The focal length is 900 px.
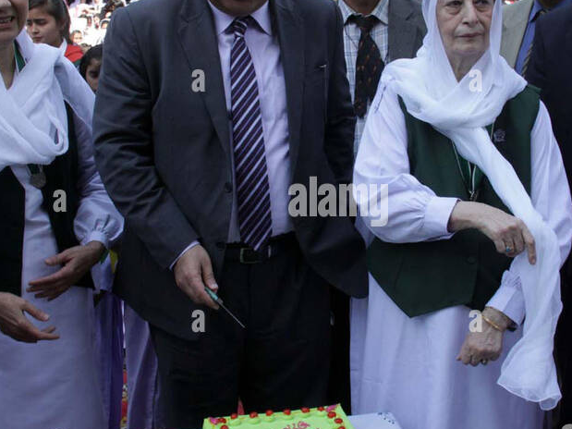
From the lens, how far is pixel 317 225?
2734mm

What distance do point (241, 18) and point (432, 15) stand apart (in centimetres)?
58

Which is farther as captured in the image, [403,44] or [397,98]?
[403,44]

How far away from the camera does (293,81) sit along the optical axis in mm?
2727

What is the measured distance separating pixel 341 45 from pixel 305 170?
0.49 meters

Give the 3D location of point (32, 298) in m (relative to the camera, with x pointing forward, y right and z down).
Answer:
(2.83, -0.78, 0.26)

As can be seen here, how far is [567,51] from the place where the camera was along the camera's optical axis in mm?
3152

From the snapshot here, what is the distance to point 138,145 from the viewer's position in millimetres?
2699

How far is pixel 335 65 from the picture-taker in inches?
114

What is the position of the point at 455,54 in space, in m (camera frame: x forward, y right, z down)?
(2.61, 0.49, -0.47)

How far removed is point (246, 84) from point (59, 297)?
2.96 feet

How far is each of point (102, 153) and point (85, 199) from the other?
39 cm

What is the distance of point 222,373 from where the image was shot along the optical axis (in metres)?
2.73

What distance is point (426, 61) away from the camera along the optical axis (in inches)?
106

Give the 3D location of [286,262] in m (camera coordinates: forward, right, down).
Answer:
(2.75, 0.00, 0.15)

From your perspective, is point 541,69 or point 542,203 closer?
point 542,203

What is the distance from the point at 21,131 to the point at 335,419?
132 cm

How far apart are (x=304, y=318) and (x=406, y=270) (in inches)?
14.8

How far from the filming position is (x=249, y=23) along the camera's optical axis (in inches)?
109

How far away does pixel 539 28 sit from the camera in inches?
130
